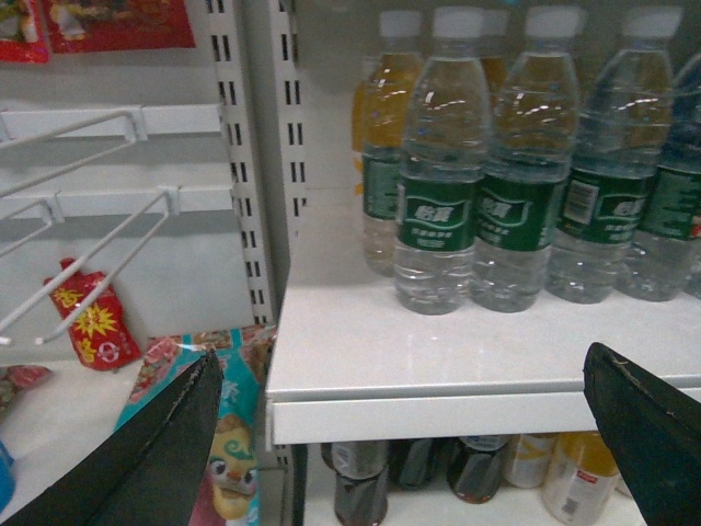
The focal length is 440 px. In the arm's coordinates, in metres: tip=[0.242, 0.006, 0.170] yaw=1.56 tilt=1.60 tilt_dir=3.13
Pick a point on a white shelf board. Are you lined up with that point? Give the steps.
White shelf board: pixel (366, 369)
Going straight down, the gripper lands: below the picture
Gap right in the picture ≈ -0.005 m
Gap up in the picture ≈ 0.168 m
Picture right, in the arm's axes = (cos(yaw), sin(yaw)) = (cos(1.56), sin(1.56)) = (0.011, 1.000)
Picture up, in the arm's axes = (-sin(yaw), cos(yaw)) = (-1.000, 0.011)
Move = gap right * picture right + gap up * picture up = -0.005 * (0.011, 1.000) + 0.168 * (-1.000, 0.011) = (-0.168, -0.003) m
New position = tip + move = (0.242, 0.006) + (-0.168, -0.003) = (0.074, 0.003) m
Distance to move = sqrt((-0.168)^2 + (-0.003)^2) = 0.168 m
Lined up (within 0.02 m)? 0.168 >= 0.02, so no
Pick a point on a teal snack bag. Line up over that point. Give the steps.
Teal snack bag: pixel (227, 501)
Going straight down, the gripper lands: below the picture
Gap right in the picture ≈ -0.149 m
Gap up in the picture ≈ 0.203 m
Picture right, in the arm's axes = (cos(yaw), sin(yaw)) = (cos(1.56), sin(1.56)) = (0.011, 1.000)
Picture up, in the arm's axes = (-sin(yaw), cos(yaw)) = (-1.000, 0.011)
Move = gap right * picture right + gap up * picture up = -0.149 * (0.011, 1.000) + 0.203 * (-1.000, 0.011) = (-0.205, -0.147) m
New position = tip + move = (0.242, 0.006) + (-0.205, -0.147) = (0.037, -0.141) m
Distance to move = sqrt((-0.205)^2 + (-0.147)^2) = 0.252 m
Lined up to begin with (within 0.02 m)? 0.252 >= 0.02, so no
